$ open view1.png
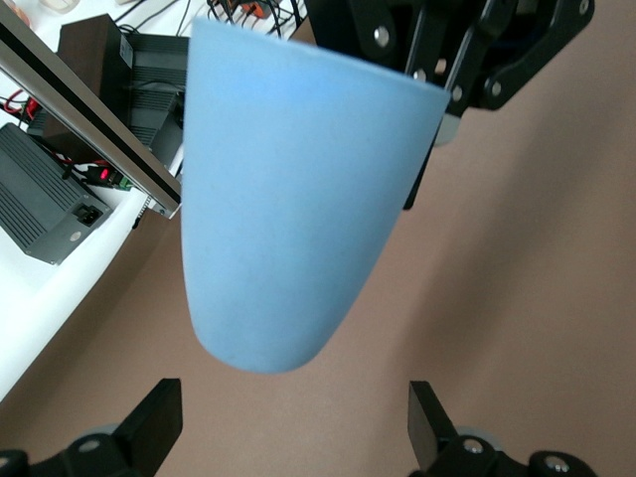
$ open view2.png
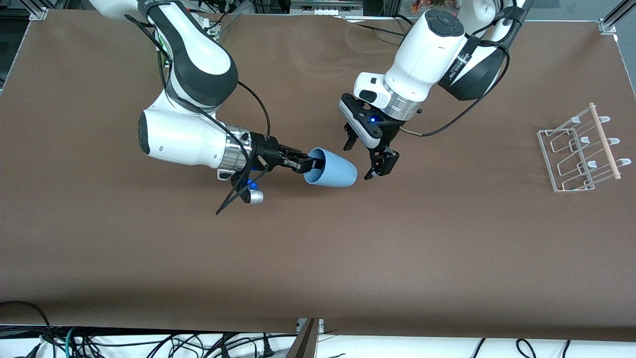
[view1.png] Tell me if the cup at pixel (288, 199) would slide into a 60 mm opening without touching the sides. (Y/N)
N
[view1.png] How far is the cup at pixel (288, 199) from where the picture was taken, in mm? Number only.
119
